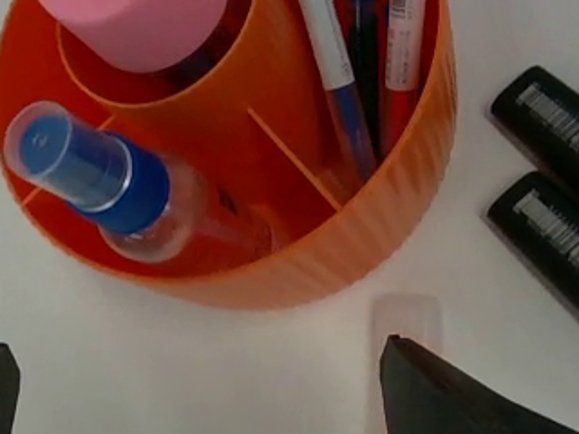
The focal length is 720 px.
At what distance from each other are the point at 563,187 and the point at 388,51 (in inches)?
3.61

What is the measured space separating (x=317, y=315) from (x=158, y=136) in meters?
0.108

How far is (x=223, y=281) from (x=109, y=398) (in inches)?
5.16

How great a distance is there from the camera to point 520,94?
0.884 ft

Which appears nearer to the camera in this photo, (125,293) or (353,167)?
(353,167)

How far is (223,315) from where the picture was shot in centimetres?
29.4

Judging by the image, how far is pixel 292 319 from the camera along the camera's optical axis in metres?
0.284

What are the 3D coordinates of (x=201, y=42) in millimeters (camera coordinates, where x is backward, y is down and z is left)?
(-184, -44, 23)

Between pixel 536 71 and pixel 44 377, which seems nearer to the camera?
pixel 536 71

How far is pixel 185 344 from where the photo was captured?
296 mm

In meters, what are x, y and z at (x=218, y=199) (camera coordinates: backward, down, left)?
(-0.205, -0.005, 0.021)

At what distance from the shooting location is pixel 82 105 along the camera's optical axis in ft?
0.865

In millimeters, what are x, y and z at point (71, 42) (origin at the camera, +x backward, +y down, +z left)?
(-203, -50, 63)

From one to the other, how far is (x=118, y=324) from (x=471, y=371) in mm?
148

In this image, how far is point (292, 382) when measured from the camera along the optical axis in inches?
10.94

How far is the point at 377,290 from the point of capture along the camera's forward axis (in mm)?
277

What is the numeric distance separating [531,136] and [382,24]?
0.077 m

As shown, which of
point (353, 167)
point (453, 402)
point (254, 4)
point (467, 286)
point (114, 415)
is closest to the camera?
point (453, 402)

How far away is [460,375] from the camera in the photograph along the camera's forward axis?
123 millimetres

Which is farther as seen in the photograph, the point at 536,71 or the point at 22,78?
the point at 536,71

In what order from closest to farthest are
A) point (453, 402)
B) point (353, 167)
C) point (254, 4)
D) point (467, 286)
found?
point (453, 402)
point (254, 4)
point (353, 167)
point (467, 286)

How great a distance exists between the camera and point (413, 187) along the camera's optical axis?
223mm

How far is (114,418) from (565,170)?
0.202m
